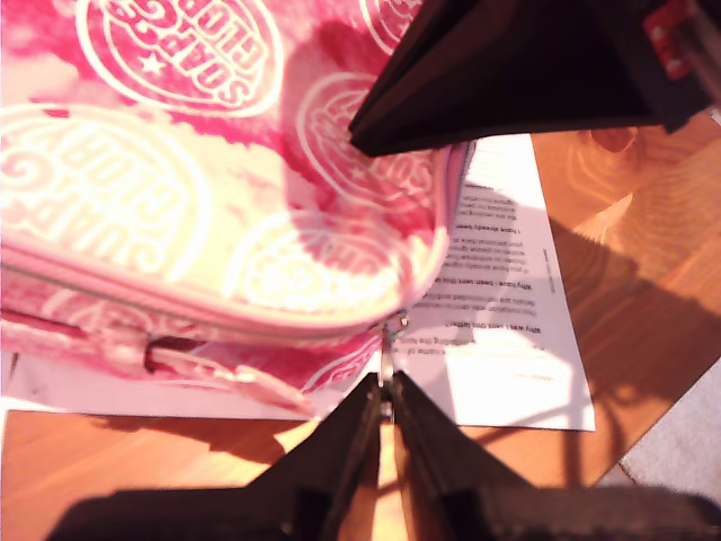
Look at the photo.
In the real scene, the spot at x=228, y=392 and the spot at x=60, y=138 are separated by 9.6 cm, point to point.
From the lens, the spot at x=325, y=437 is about 9.6 cm away.
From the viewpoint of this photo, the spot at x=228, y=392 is 17.3 cm away.
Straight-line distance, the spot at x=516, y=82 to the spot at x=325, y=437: 9.6 cm.
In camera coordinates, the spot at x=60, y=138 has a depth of 10.9 cm.
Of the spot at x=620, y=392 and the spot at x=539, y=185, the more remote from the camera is the spot at x=539, y=185.
